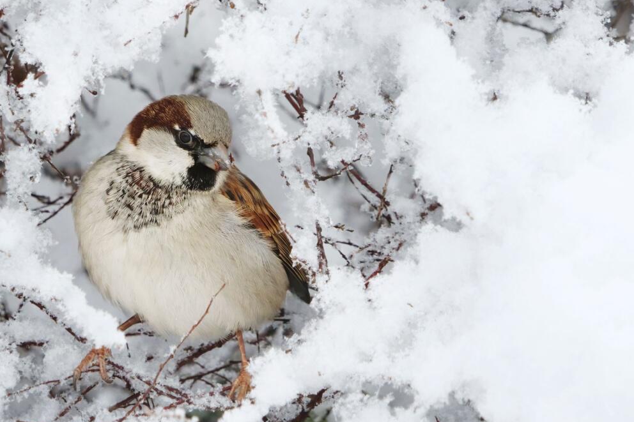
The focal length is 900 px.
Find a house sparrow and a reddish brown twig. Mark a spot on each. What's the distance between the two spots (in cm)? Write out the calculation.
House sparrow: at (181, 230), depth ≈ 32.3 cm
Reddish brown twig: at (171, 355), depth ≈ 28.4 cm
Difference across the image ≈ 3.9 cm
Depth difference = 32.3 - 28.4 = 3.9 cm
Straight-line distance = √(difference across the image² + depth difference²) = √(3.9² + 3.9²) = 5.5 cm
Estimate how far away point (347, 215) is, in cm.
39.6
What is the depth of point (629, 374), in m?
0.258
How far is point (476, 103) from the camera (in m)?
0.273
